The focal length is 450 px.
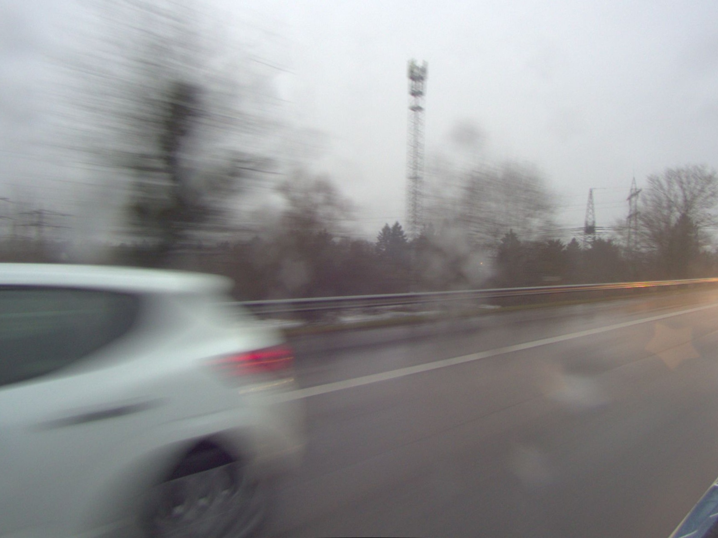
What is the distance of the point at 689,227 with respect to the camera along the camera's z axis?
133 feet

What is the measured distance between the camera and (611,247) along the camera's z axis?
1673 inches

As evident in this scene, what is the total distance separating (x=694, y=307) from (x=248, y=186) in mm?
16353

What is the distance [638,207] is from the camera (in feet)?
134

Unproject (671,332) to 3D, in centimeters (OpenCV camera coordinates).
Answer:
(703, 137, 986)

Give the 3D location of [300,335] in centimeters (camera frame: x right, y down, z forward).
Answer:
(-123, 136, 951)

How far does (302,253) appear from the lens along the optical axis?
15.5 metres

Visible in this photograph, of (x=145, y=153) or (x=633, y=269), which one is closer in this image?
(x=145, y=153)

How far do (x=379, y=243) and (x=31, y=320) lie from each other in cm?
1844

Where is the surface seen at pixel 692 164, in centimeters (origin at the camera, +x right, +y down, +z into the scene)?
(3184, -960, 4157)

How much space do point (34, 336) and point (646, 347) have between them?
9.02 m

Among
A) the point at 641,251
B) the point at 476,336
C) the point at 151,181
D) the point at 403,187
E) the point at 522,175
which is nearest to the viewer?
the point at 476,336

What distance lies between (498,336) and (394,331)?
2.29 metres

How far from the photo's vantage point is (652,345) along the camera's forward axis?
815cm

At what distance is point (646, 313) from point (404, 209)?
1181cm

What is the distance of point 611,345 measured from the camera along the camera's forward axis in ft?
26.7

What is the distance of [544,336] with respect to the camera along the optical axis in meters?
9.28

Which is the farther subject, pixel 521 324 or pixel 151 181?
pixel 151 181

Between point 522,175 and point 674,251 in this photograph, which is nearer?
point 522,175

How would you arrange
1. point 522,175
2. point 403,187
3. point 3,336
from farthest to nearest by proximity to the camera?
point 522,175
point 403,187
point 3,336

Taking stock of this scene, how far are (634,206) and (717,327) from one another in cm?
3734

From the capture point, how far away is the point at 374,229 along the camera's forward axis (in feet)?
57.1

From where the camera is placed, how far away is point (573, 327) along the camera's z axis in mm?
10652
